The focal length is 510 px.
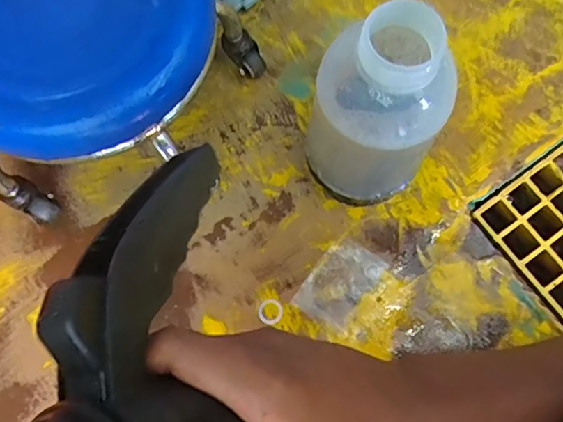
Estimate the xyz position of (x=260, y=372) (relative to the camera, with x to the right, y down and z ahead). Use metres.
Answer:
(-0.008, 0.060, 0.191)

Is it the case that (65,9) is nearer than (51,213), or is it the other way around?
(65,9)

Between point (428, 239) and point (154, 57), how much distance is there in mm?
351

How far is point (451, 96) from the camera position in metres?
0.433

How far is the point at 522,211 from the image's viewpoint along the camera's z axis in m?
0.621

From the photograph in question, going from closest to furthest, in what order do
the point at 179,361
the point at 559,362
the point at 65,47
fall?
1. the point at 179,361
2. the point at 559,362
3. the point at 65,47

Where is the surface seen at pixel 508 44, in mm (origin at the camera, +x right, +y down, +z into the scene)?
(282, -206, 634)

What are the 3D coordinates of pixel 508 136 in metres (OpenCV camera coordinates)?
(0.271, -0.088, 0.608)

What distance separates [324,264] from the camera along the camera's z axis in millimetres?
572

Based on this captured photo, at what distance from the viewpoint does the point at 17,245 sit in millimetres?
587

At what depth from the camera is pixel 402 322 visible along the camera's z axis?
551mm

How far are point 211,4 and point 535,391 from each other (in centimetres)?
40.2

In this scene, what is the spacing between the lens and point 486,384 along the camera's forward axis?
0.237 m

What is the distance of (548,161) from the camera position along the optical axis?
600mm

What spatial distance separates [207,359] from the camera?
7.51 inches

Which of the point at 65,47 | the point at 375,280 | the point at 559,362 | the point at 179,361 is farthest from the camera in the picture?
the point at 375,280

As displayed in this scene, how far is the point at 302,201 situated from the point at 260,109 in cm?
12.7

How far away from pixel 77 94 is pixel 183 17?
11.3cm

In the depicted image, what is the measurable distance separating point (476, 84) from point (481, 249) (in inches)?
8.12

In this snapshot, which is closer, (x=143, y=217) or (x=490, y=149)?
(x=143, y=217)

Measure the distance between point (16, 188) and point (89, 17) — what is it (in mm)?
209

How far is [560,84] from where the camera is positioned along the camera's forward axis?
2.075ft

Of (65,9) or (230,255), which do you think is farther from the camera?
(230,255)
